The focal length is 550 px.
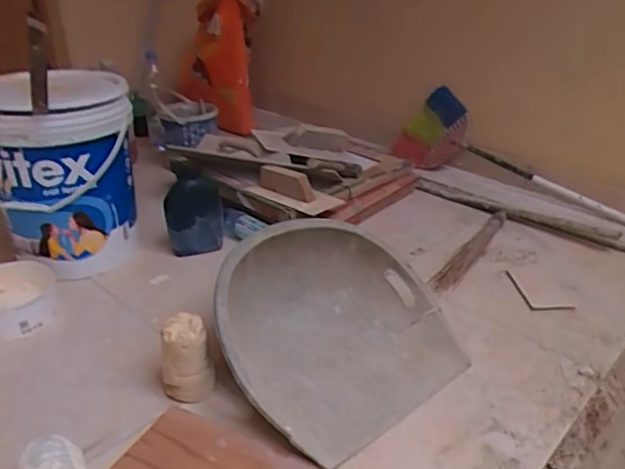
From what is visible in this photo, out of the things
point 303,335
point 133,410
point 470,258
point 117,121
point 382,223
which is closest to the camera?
point 133,410

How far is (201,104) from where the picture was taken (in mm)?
1964

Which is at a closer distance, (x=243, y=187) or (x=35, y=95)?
(x=35, y=95)

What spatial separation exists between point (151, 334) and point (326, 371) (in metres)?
0.355

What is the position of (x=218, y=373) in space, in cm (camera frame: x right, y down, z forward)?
(-16.2, 24.0, 96.3)

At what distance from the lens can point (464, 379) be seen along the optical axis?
0.968 meters

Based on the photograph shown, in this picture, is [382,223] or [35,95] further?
[382,223]

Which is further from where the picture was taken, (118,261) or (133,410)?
(118,261)

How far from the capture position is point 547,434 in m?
0.869

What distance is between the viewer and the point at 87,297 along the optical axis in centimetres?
120.0

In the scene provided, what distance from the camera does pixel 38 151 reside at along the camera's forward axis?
1117 millimetres

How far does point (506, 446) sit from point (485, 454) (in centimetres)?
4.1

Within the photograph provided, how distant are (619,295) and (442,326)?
1.497 ft

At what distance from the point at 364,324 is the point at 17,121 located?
78.3 cm

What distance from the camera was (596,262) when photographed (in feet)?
4.382

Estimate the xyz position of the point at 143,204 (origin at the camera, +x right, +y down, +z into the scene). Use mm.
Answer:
(-537, -96, 1798)

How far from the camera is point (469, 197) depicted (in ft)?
5.408

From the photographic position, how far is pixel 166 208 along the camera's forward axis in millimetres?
1390

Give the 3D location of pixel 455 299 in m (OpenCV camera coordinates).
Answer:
(0.311, 0.141, 1.181)

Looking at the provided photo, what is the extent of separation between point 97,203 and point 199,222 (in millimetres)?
231

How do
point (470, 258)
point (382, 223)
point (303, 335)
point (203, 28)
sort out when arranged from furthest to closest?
point (203, 28) → point (382, 223) → point (470, 258) → point (303, 335)

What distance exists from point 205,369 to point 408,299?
0.420m

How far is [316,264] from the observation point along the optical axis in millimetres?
1133
